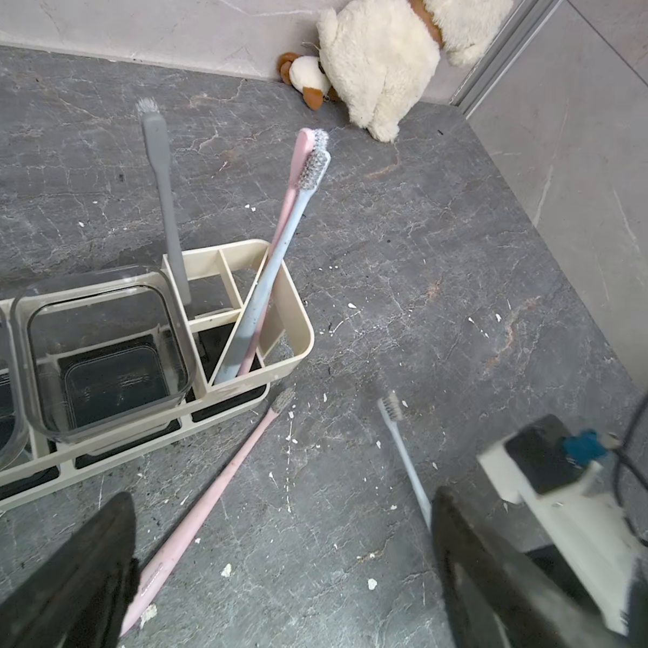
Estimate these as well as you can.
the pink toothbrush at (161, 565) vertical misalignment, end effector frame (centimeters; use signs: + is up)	-15.6
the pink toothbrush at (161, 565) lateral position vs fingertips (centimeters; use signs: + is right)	-8.0
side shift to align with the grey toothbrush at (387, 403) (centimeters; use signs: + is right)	10.0
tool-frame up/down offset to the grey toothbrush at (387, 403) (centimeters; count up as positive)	-14.5
